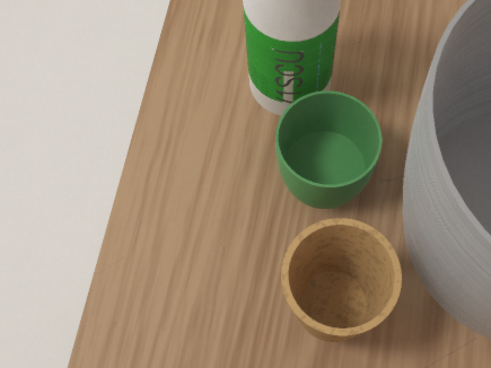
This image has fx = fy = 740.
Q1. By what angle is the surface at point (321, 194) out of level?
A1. 88 deg

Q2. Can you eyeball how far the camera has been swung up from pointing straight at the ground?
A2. 22 deg

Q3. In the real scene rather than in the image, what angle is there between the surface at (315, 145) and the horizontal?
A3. 0 deg

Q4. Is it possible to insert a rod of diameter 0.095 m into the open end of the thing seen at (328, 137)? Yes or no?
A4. no

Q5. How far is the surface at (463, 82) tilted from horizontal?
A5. 84 deg

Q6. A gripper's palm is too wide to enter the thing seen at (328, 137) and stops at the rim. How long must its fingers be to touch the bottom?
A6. 0.034 m

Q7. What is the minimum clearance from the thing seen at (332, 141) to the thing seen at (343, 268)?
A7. 0.021 m

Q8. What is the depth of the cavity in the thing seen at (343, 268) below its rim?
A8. 0.050 m

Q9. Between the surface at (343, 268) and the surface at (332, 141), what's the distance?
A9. 0.067 m

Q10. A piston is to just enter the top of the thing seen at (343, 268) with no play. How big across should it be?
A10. 0.043 m

